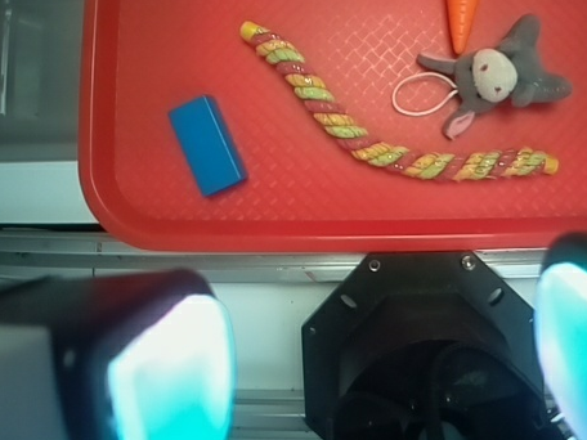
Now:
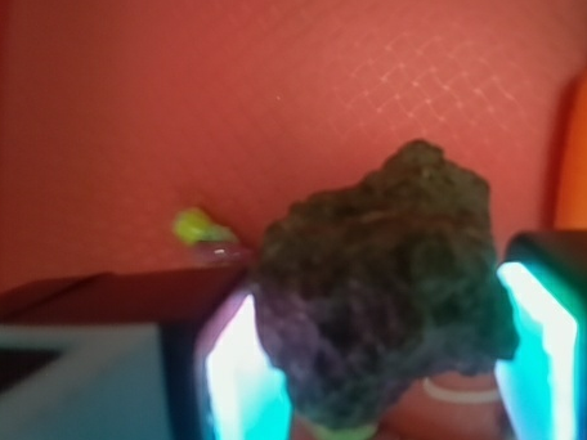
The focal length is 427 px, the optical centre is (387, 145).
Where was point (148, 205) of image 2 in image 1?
[223, 26]
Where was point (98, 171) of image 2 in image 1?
[190, 13]
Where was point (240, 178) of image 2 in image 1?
[275, 2]
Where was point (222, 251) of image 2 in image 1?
[271, 38]
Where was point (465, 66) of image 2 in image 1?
out of view
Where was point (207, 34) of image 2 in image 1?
out of view
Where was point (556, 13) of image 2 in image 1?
out of view
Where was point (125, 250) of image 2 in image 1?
[210, 55]
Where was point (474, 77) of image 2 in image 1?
out of view
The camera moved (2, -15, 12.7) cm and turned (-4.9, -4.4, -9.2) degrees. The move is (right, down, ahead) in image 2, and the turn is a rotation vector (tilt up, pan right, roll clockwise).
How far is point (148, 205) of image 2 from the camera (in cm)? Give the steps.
Same point in image 1: (223, 26)
Lens distortion: too large to triangulate
Depth by eye ~ 16.9 cm
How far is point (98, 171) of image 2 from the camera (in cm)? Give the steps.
Same point in image 1: (190, 13)
Lens distortion: too large to triangulate
Depth by eye ~ 16.9 cm
